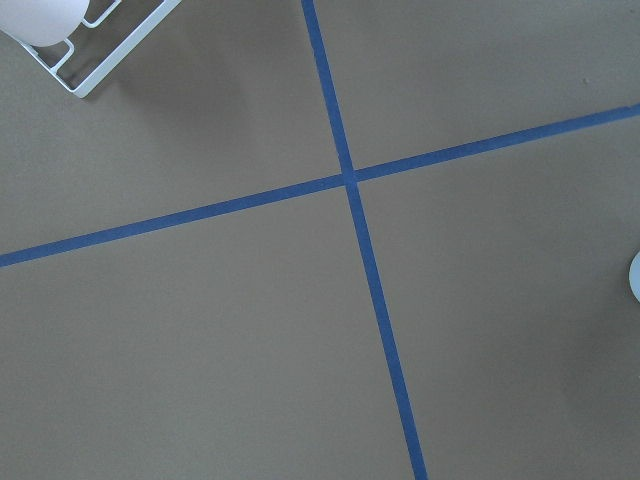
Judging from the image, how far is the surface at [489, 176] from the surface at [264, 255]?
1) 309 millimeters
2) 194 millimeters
2)
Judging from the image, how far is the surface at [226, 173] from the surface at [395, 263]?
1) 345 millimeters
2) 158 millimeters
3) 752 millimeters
2)
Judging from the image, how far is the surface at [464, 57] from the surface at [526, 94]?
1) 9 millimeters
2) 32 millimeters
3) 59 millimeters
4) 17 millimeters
3)
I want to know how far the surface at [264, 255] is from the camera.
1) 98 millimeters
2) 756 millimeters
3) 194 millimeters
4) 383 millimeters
4)
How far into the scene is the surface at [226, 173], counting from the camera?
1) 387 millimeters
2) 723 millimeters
1)
